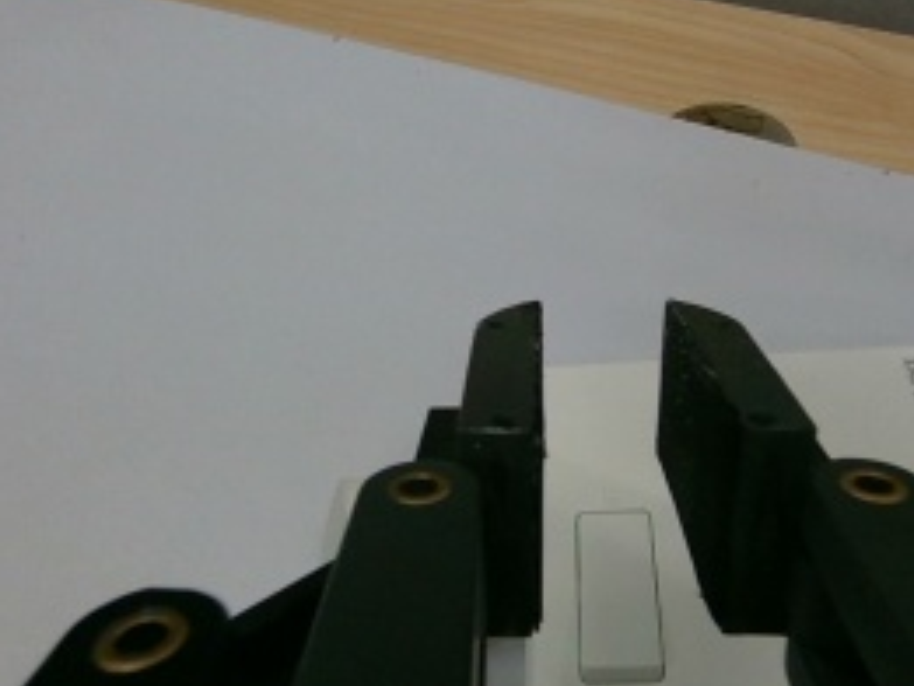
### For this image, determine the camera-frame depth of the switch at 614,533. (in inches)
About 5.5 inches.

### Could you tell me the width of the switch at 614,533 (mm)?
About 13 millimeters.

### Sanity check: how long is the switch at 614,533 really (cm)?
About 2.9 centimeters.

